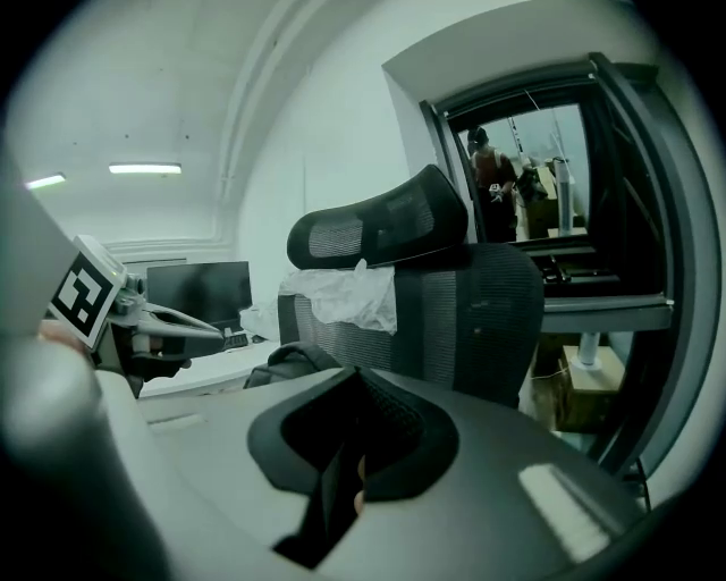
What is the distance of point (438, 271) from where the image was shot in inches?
10.14

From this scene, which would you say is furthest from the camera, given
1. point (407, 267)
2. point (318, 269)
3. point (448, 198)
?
point (318, 269)

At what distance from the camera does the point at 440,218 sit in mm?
236

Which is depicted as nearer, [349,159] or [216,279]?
[349,159]

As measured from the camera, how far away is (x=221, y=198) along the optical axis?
2794 mm

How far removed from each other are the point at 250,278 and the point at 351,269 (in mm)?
1045

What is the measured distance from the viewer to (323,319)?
0.358m

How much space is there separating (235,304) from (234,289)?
101 millimetres

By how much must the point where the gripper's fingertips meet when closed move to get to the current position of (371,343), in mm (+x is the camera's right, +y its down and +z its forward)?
(27, 56, 212)

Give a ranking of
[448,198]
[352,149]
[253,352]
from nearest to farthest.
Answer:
1. [448,198]
2. [352,149]
3. [253,352]

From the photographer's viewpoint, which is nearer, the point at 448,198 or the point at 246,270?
the point at 448,198

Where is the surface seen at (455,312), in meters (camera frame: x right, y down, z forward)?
(0.142, 0.040, 0.238)

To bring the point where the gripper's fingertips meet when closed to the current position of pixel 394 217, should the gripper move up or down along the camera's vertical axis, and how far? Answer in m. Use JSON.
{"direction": "up", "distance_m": 0.180}

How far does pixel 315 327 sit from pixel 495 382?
1.191ft

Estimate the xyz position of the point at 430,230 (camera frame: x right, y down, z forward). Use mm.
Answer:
(109, -87, 252)

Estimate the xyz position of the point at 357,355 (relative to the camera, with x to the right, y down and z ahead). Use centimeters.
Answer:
(-0.6, 14.1, 33.4)

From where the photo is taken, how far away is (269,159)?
1.358 metres

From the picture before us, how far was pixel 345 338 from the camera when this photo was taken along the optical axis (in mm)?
348

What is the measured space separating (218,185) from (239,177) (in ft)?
1.784

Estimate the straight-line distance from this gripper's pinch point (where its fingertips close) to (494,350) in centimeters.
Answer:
22.4

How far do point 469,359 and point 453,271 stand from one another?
0.137m

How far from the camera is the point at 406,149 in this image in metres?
0.403

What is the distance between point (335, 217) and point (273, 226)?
1052 millimetres

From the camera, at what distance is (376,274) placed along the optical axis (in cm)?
32.6

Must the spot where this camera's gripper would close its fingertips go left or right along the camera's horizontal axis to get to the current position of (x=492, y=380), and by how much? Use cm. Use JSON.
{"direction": "right", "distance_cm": 20.1}

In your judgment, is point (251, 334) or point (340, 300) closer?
point (340, 300)

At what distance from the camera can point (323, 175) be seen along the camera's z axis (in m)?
0.690
